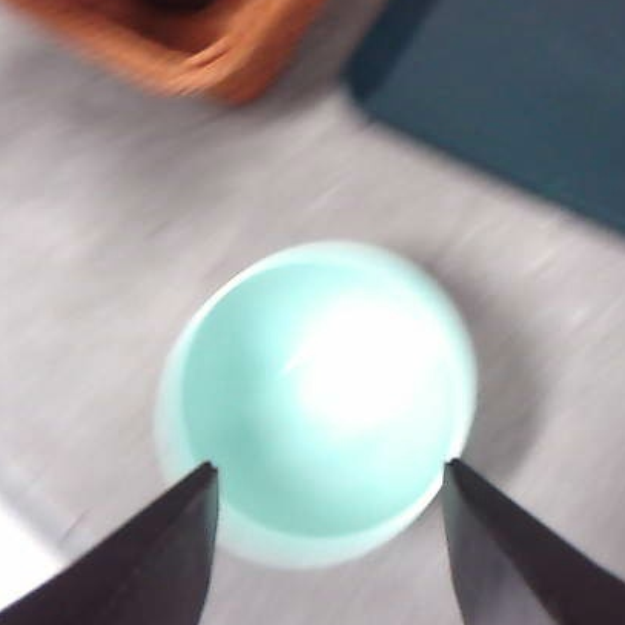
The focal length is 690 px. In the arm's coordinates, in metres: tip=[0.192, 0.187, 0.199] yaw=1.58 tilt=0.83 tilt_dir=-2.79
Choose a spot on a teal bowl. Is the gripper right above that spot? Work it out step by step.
Teal bowl: at (320, 380)
Spot straight below the gripper: (475, 556)
Offset right in the image ≈ -0.064 m
Offset up in the image ≈ 0.078 m
Image right, in the arm's axes = (cos(yaw), sin(yaw)) = (cos(1.58), sin(1.58)) = (-0.009, 1.000)
Image up, in the arm's axes = (-sin(yaw), cos(yaw)) = (-1.000, -0.009)
Move = offset right * image right + offset up * image up = -0.064 * (-0.009, 1.000) + 0.078 * (-1.000, -0.009) = (-0.077, -0.065) m
New position = tip + move = (0.192, 0.187) + (-0.077, -0.065) = (0.115, 0.122) m
Length of the move = sqrt((-0.077)^2 + (-0.065)^2) = 0.101 m
Lined up (within 0.02 m)? 0.101 >= 0.02, so no
